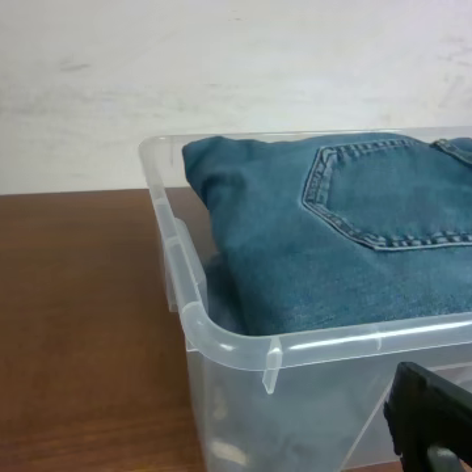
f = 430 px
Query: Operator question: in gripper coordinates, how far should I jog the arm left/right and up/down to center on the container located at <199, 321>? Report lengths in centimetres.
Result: 1 right and 4 down
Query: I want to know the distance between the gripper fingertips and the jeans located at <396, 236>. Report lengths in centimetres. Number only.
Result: 23
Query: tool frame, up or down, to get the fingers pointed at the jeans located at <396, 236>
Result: down
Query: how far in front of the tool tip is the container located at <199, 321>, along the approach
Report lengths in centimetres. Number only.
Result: 7
